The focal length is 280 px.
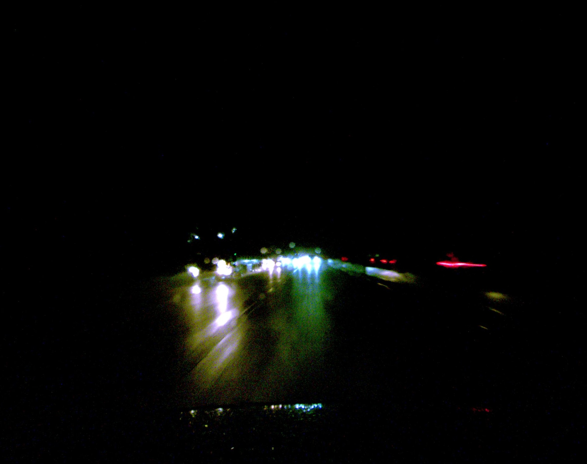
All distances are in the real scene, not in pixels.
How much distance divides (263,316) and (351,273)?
16.8 metres

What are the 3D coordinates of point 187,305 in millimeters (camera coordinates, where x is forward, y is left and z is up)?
(10286, 3826, -2684)

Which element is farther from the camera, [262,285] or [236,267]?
[236,267]

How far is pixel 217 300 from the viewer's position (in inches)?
454

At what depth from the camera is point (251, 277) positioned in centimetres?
2378

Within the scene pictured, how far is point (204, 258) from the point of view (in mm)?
20912

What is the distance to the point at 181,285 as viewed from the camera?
62.4 feet

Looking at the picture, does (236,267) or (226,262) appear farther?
(236,267)

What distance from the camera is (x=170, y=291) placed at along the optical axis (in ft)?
51.0

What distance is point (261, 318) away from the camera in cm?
766

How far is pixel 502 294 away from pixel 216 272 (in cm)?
1822

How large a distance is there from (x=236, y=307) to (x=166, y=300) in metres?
4.41

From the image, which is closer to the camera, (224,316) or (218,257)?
(224,316)

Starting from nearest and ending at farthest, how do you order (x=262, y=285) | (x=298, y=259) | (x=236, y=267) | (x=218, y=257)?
1. (x=262, y=285)
2. (x=218, y=257)
3. (x=236, y=267)
4. (x=298, y=259)

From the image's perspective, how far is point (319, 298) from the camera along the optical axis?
35.0 feet

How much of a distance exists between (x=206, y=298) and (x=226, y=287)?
4.21 meters

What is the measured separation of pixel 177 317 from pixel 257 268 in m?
24.1

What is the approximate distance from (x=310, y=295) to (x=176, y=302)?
213 inches

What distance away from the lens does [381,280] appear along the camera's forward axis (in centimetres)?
1362

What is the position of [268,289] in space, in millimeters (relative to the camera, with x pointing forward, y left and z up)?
(14647, 1316, -2974)

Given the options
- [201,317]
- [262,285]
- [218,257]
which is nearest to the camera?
[201,317]

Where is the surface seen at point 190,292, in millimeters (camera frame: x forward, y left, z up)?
(14490, 5208, -3092)

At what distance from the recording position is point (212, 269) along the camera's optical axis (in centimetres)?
2081
